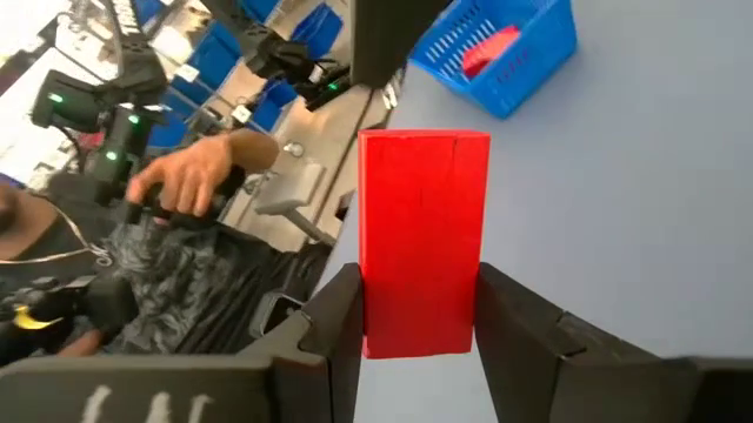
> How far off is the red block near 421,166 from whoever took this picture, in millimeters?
93 mm
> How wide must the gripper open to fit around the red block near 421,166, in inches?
1.2 in
